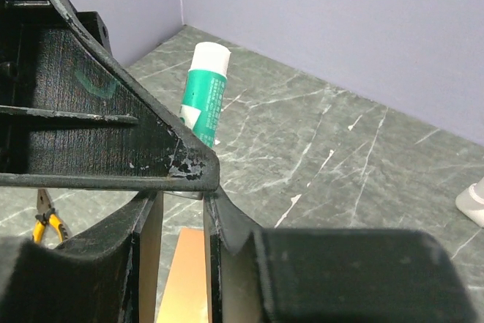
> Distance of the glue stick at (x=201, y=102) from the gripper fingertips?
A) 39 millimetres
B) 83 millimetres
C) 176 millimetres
A) 39 millimetres
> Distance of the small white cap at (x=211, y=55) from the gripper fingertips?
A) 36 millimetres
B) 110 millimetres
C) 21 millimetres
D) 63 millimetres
D) 63 millimetres
